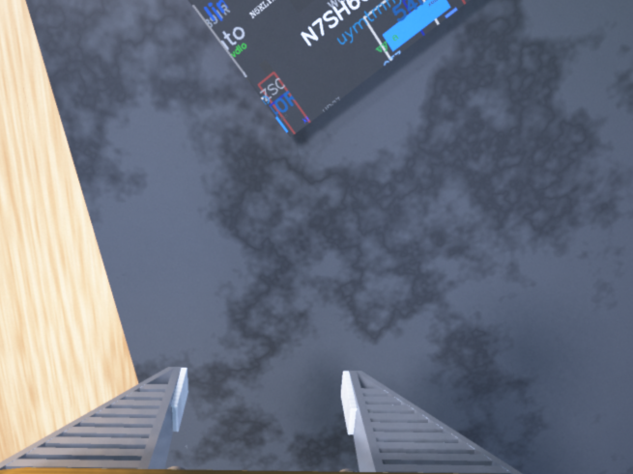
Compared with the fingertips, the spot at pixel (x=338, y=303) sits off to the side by 3.7 cm right.
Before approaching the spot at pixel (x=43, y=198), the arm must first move 11.5 cm left and 1.9 cm up.
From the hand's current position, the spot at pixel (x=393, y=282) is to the right.
